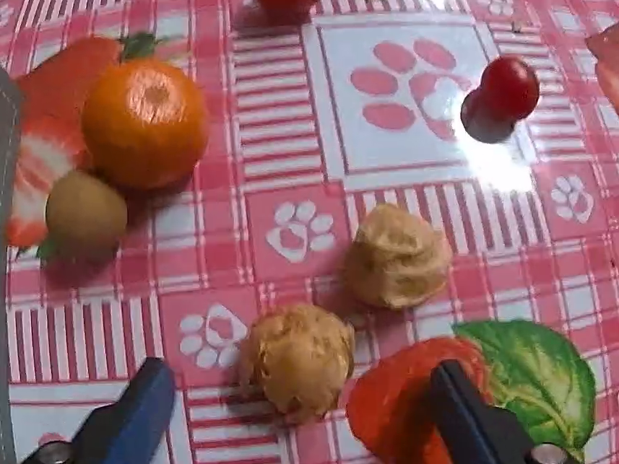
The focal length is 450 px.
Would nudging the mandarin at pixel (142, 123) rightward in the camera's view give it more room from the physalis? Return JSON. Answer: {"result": "no"}
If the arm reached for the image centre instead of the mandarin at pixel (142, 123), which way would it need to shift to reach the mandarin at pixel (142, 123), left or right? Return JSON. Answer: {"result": "left"}
